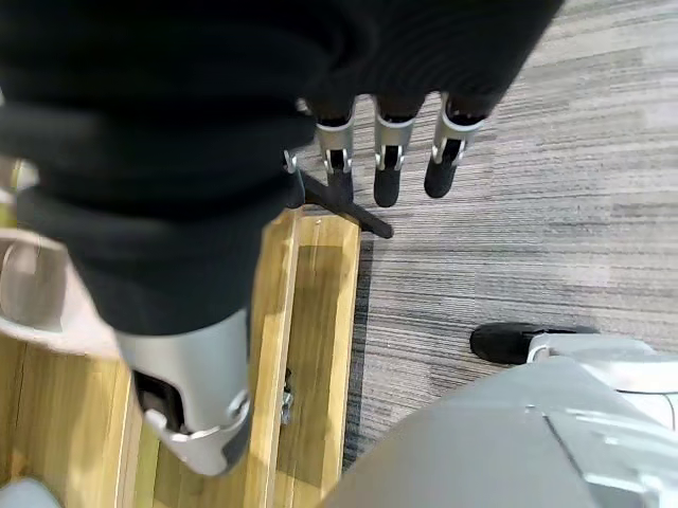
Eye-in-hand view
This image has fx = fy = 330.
Q1. Does pixel (647, 180) lie farther from the camera than pixel (304, 475)? Format: JSON
A1. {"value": false}

Q2. How far does pixel (598, 30) lie from the point of view of this shot? (Unit: cm) Format: JSON
A2. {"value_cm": 52.6}

Q3. How far is pixel (265, 70) located from pixel (598, 30)? (Unit: cm) Format: JSON
A3. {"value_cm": 74.5}

Q4. If you measured from the camera, would pixel (564, 295) or pixel (66, 156) be closer? Format: JSON
A4. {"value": "pixel (66, 156)"}

Q5. How much distance lies between pixel (647, 180) and pixel (304, 475), point to point? (Unit: cm) Format: JSON
A5. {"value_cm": 70.4}

